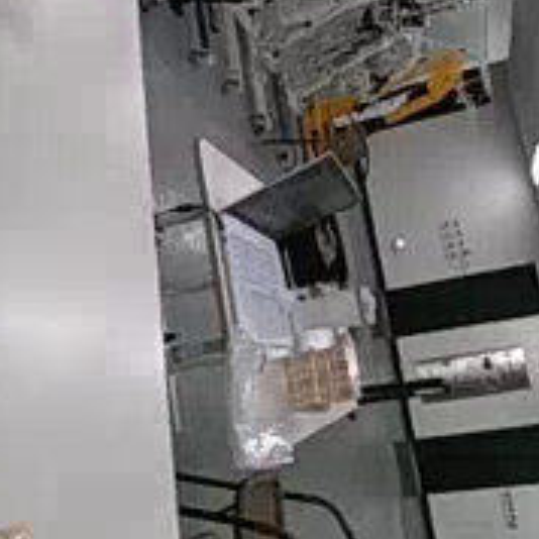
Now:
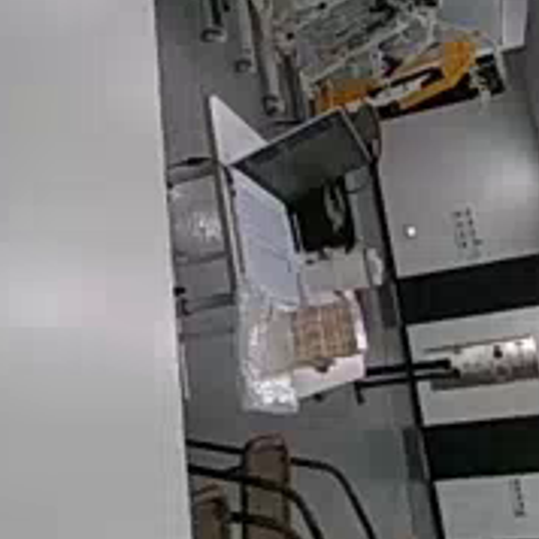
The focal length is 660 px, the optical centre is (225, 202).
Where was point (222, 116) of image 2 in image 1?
[212, 160]
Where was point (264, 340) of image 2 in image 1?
[257, 391]
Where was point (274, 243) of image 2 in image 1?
[265, 285]
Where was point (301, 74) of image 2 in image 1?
[288, 90]
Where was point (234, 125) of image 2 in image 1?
[224, 167]
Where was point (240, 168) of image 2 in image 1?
[231, 212]
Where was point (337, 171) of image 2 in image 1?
[328, 210]
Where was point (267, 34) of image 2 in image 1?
[255, 52]
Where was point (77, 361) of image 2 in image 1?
[66, 484]
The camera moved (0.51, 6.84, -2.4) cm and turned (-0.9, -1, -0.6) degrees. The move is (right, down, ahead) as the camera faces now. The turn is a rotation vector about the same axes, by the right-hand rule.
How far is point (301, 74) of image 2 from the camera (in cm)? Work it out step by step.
Match in image 1: (288, 90)
Lens distortion: small
Corrected for the turn = (288, 90) rotated by (0.9, 1, 0.6) degrees = (301, 80)
Parallax in y = 80 - 74 = 6 px, too small to triangulate
Depth by eye: about 585.0 cm
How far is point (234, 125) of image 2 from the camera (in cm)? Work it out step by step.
Match in image 1: (224, 167)
Lens distortion: small
Corrected for the turn = (224, 167) rotated by (0.9, 1, 0.6) degrees = (236, 157)
Parallax in y = 157 - 125 = 32 px
Pixels from centre = 157 - 202 = -45 px
Depth = (focal length * move down - pixels from centre * move ahead) / parallax = (660 * 6.84 - (-45) * (-2.4)) / 32 = (4514.4 - 108) / 32 = 4406.4 / 32 = 137.7 cm
